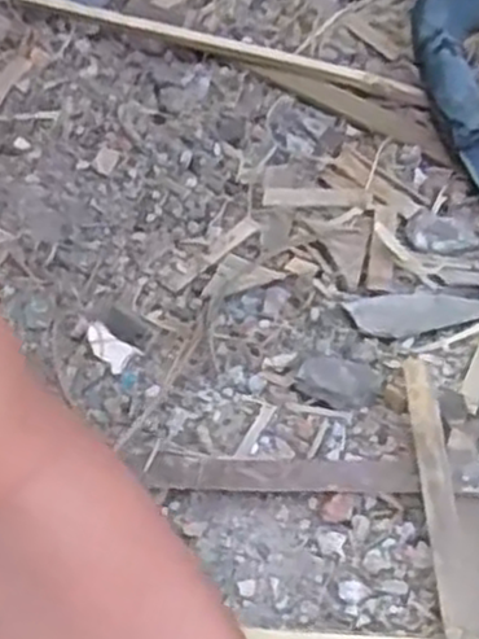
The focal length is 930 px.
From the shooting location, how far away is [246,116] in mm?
670

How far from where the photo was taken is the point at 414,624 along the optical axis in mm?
439

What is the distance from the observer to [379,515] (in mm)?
476

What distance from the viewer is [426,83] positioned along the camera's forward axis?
0.63 meters

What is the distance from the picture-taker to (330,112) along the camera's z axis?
2.167 feet

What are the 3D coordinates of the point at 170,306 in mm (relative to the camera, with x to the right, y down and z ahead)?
(-42, -7, 581)

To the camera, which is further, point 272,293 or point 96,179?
point 96,179

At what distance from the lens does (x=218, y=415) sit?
52.6cm

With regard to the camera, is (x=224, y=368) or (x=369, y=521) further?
(x=224, y=368)

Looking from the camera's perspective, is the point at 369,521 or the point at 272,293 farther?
the point at 272,293

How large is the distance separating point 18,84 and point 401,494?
16.61 inches

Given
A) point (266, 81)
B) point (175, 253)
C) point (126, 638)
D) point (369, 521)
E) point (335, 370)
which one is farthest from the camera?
point (266, 81)

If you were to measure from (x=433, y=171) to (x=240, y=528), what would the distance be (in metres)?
0.28

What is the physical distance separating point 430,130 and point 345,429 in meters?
0.23

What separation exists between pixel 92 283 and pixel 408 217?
0.20 metres

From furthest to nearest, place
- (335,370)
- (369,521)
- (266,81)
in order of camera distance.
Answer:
1. (266,81)
2. (335,370)
3. (369,521)

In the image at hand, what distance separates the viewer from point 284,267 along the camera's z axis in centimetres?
58.8

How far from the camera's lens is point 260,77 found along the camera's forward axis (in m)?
0.69

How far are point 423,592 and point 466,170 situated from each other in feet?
0.93

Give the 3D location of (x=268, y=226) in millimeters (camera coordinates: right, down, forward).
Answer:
(20, -60, 610)

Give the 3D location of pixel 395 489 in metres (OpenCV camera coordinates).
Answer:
(0.080, 0.088, 0.467)

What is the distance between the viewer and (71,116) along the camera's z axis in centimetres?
68.2

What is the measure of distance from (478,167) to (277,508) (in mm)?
260
